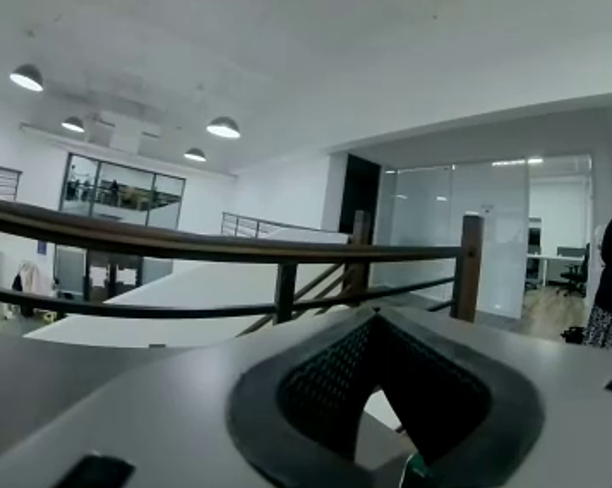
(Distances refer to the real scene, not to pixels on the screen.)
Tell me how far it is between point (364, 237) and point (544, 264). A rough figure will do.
18 ft

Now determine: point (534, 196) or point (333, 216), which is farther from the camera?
Point (534, 196)

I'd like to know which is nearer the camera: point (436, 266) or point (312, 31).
Point (312, 31)

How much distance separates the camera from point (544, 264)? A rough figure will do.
16 ft

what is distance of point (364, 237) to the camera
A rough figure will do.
10 ft

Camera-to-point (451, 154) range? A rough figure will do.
11 ft

